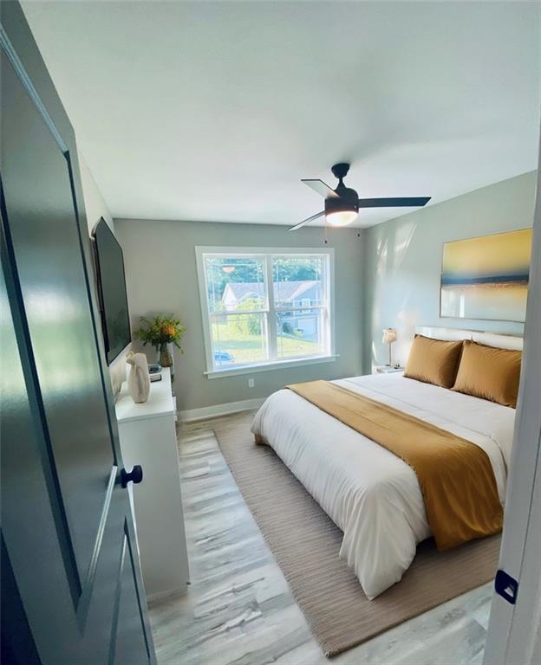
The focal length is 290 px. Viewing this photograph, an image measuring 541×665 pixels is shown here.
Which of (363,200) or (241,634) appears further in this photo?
(363,200)

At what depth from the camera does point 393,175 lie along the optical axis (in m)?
2.35

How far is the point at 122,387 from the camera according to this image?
204 cm

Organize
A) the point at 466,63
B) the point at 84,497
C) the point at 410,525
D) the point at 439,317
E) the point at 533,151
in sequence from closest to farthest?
the point at 84,497 < the point at 466,63 < the point at 410,525 < the point at 533,151 < the point at 439,317

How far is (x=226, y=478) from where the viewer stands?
255cm

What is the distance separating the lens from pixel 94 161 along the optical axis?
6.25 feet

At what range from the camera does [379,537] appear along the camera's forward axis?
1489mm

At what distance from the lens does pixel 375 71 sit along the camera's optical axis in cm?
123

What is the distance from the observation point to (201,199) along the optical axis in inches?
107

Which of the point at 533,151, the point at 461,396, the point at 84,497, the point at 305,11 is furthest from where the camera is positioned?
the point at 461,396

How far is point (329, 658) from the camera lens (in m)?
1.26

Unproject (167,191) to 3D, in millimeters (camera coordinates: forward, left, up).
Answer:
(2500, 880, 1206)

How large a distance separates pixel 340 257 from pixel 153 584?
159 inches

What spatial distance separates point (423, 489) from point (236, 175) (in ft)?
7.88

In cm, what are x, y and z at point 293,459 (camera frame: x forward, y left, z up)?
(228, -18, -99)

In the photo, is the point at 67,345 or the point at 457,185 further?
the point at 457,185

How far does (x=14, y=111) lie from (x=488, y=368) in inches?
122

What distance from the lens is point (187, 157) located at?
189 cm

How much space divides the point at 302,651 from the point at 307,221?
9.03ft

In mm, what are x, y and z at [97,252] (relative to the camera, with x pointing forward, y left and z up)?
(1546, 916, 425)

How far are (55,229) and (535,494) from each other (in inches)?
40.7

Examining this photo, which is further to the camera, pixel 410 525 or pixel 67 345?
pixel 410 525

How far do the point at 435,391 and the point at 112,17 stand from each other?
312 cm
